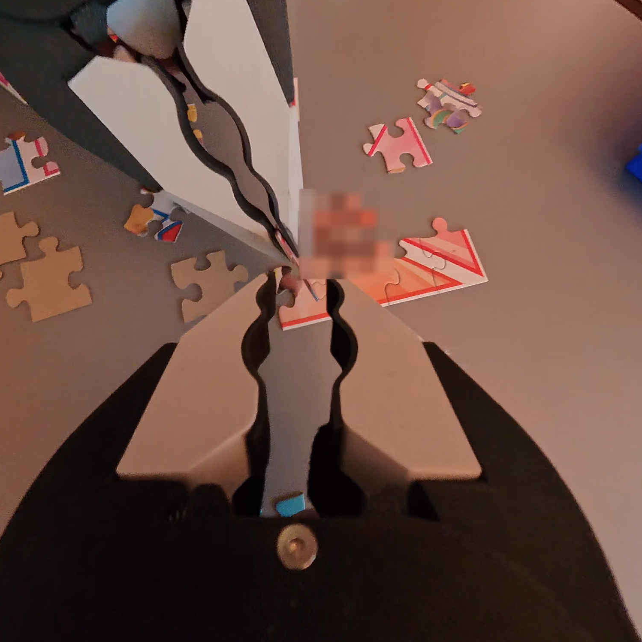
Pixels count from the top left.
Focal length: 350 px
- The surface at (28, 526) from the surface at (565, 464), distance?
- Just about 23.6 centimeters.
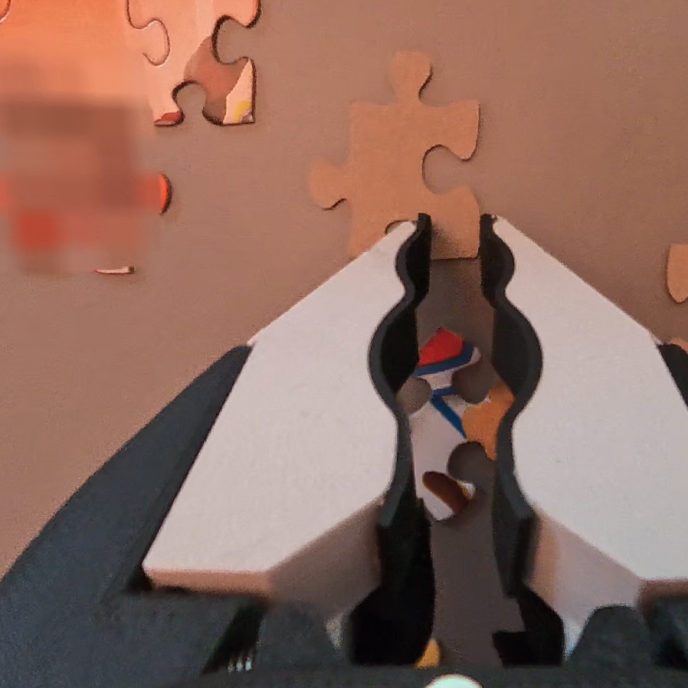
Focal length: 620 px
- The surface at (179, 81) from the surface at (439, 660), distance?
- Just about 16.3 centimeters.
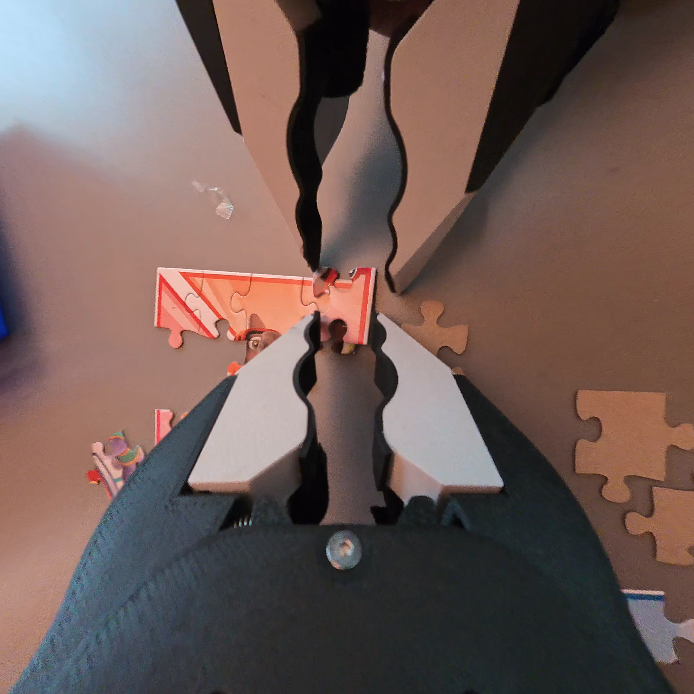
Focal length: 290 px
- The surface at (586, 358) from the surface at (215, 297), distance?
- Just about 19.5 centimeters.
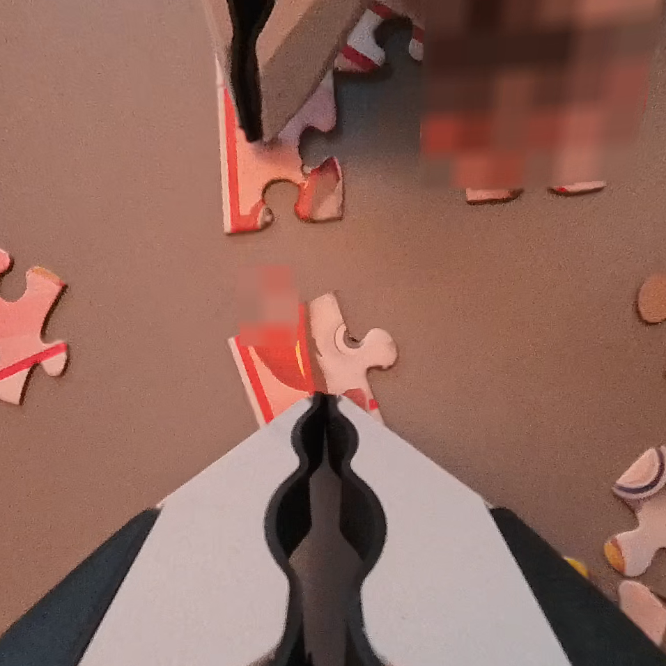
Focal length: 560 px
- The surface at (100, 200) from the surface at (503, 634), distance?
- Just about 16.2 centimeters.
